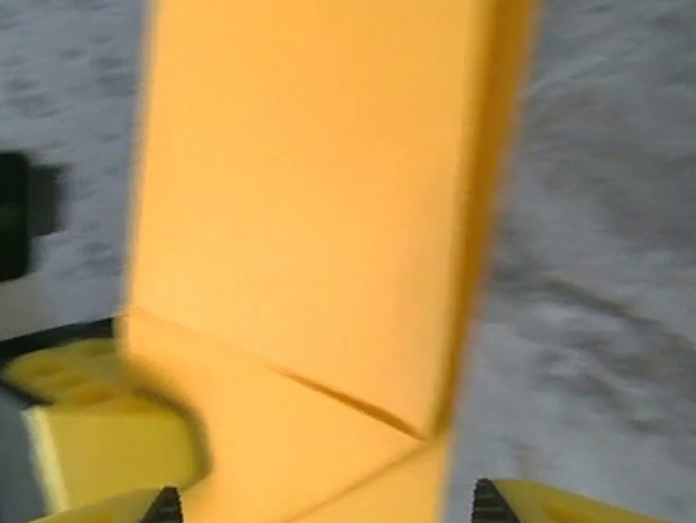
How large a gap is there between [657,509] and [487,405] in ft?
0.50

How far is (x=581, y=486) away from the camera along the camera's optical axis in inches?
17.35

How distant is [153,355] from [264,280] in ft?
0.15

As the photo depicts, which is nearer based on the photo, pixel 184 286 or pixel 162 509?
pixel 162 509

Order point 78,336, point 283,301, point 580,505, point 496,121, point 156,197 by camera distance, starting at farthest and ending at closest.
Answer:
point 78,336, point 156,197, point 283,301, point 496,121, point 580,505

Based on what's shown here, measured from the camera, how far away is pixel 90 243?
2.367 ft

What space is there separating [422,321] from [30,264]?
0.489ft

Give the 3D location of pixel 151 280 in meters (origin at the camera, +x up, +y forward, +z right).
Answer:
(-0.005, 0.178, -0.049)

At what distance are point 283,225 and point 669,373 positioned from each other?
1.129 ft

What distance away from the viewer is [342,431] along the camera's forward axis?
14.5 cm

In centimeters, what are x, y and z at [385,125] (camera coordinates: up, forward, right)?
(2.5, 13.1, 0.7)

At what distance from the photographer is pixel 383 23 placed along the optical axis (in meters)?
0.13

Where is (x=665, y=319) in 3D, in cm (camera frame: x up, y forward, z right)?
(-3.5, 43.7, 18.8)

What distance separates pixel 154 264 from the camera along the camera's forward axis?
17.6cm

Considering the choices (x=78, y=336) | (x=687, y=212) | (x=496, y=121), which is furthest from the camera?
(x=687, y=212)

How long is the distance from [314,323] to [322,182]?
0.03 metres

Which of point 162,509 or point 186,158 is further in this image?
point 186,158

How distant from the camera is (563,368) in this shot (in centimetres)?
48.7

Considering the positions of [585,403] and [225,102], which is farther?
[585,403]

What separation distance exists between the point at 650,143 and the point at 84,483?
1.460 feet

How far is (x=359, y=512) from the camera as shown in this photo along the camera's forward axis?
0.15m

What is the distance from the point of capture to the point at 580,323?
48.9cm

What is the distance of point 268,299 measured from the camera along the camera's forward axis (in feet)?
0.50
